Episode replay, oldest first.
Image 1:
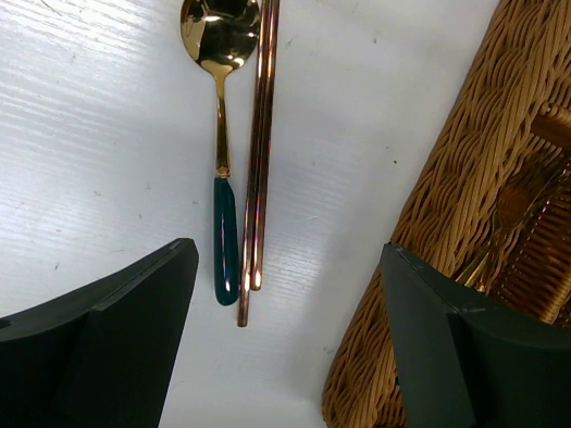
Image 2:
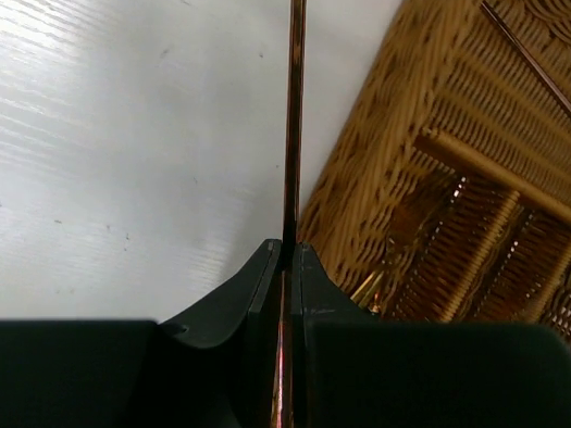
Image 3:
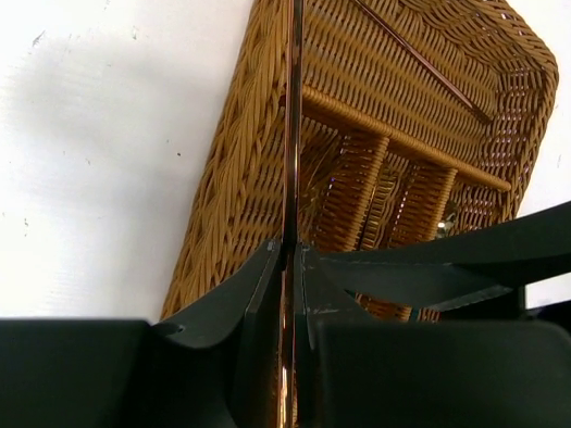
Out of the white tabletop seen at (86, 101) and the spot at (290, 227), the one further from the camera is the white tabletop seen at (86, 101).
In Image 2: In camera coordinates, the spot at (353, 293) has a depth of 29.8 cm.
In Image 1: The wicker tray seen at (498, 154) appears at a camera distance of 21.3 cm.
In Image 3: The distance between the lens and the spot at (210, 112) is 28.6 cm.
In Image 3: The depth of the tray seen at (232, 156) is 24.3 cm.
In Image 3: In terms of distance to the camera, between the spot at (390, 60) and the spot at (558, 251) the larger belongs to the spot at (390, 60).
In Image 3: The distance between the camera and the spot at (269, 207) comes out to 31.9 cm.
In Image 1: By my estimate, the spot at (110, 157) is 22.8 cm from the camera.
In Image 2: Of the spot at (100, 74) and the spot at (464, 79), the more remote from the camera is the spot at (464, 79).
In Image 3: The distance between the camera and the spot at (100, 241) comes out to 27.2 cm.
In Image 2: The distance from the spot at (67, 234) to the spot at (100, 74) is 8.5 cm.
